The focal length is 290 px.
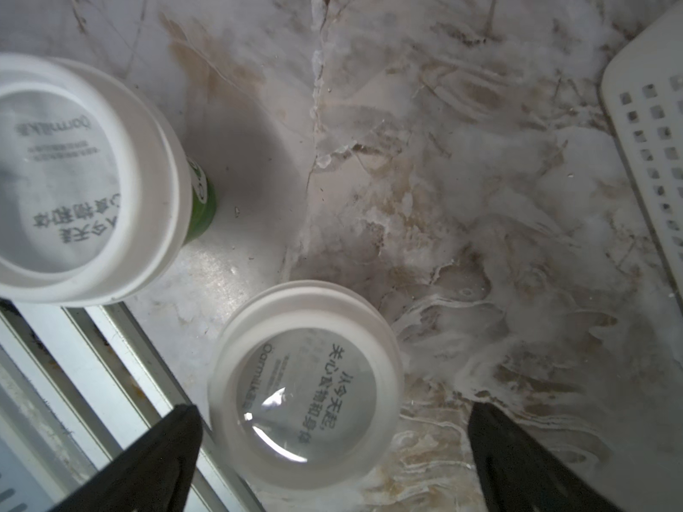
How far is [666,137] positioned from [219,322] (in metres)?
0.25

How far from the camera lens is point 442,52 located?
163 mm

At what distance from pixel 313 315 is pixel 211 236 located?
99mm

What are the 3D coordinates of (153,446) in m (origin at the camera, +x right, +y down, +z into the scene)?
(-0.048, 0.046, 0.073)

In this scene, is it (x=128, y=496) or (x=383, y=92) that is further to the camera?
(x=383, y=92)

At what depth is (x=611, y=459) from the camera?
0.21 metres

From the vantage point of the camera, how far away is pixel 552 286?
18.8 centimetres

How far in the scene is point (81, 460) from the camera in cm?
16.8

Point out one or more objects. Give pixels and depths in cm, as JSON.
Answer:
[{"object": "yogurt cup", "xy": [305, 389], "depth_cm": 10.7}]

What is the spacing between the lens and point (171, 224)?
9.0cm

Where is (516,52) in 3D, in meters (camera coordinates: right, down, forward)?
(0.101, -0.109, 0.167)

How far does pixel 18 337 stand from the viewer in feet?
0.52

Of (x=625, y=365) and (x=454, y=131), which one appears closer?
(x=454, y=131)

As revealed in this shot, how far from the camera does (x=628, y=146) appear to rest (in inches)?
6.60

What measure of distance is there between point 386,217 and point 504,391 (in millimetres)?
136

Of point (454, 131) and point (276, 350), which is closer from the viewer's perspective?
point (276, 350)

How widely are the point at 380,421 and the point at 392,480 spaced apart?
130mm

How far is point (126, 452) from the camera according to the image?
0.07m
